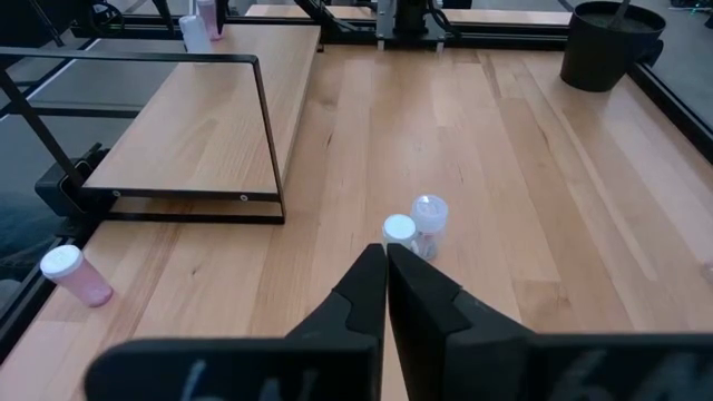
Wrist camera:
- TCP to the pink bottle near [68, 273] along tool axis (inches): 6
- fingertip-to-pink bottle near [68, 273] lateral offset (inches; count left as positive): 9
